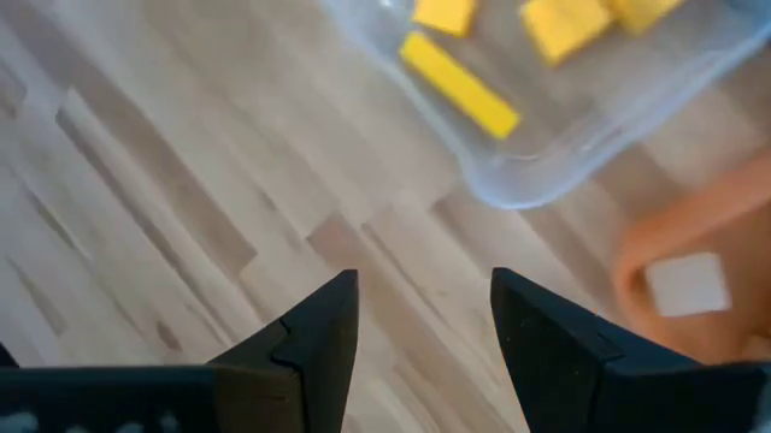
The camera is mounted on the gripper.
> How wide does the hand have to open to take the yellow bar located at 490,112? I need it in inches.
About 0.7 in.
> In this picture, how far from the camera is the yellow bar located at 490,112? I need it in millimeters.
The depth is 208 mm.
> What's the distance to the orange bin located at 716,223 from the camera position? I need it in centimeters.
The orange bin located at 716,223 sits about 15.3 cm away.
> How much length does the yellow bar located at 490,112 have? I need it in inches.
Around 3.0 in, longest side.
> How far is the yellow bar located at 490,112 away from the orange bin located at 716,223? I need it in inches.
4.3 in or so.
